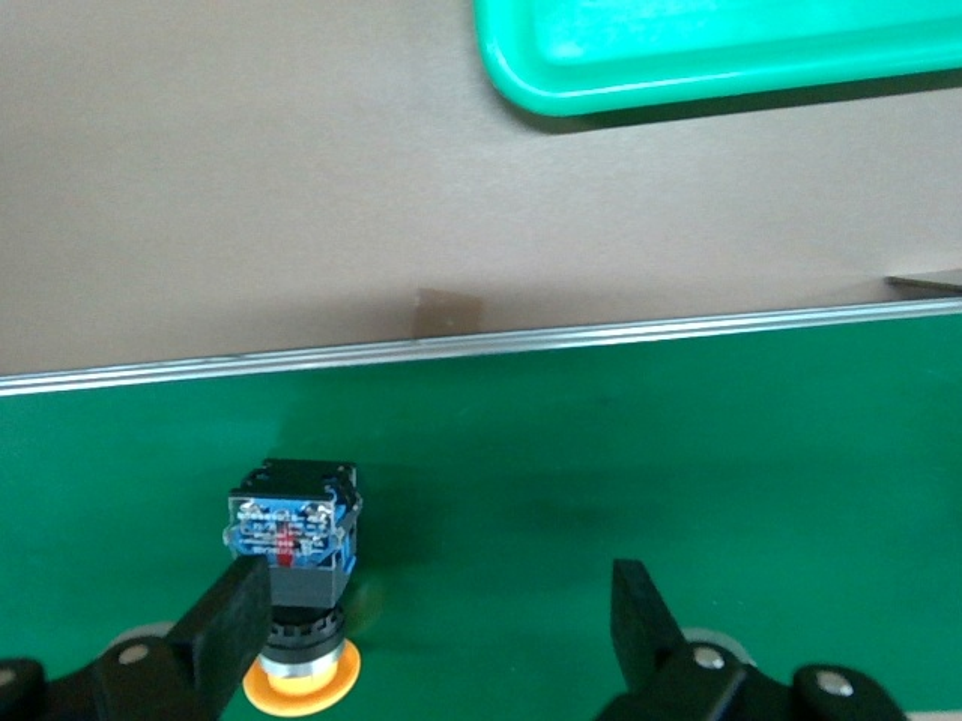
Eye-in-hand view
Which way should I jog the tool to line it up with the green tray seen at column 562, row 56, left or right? right
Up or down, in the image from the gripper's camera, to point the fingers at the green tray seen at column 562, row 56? up
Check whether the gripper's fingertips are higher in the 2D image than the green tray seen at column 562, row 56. no
